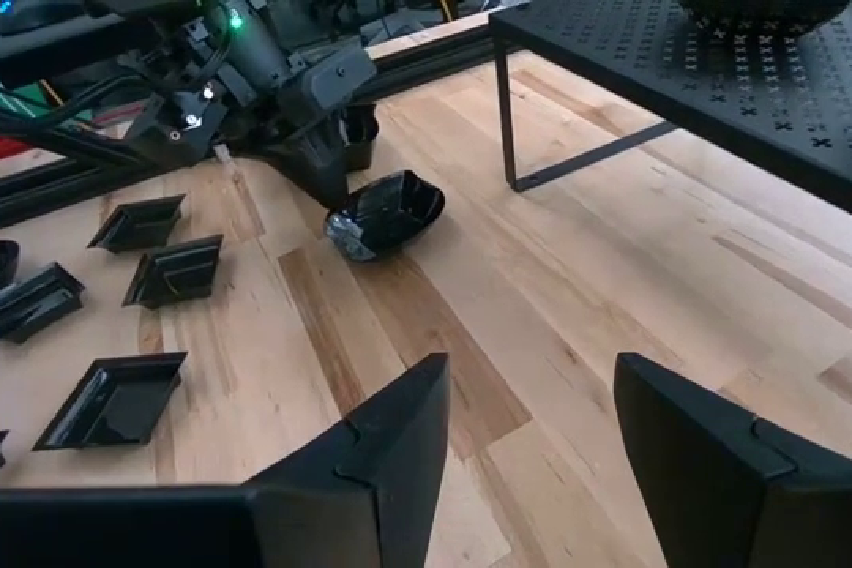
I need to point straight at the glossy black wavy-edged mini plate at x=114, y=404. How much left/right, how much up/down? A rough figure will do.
left: 24 centimetres, down: 12 centimetres
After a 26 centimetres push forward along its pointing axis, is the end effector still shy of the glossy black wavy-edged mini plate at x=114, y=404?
no
